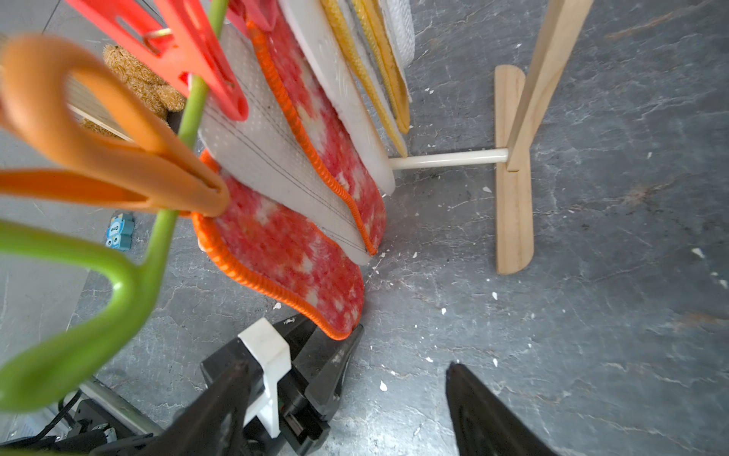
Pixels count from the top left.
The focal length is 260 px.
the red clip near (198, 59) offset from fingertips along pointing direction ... 3.0 centimetres.
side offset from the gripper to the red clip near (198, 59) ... 4.8 centimetres to the left.
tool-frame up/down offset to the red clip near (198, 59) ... 9.6 centimetres up.
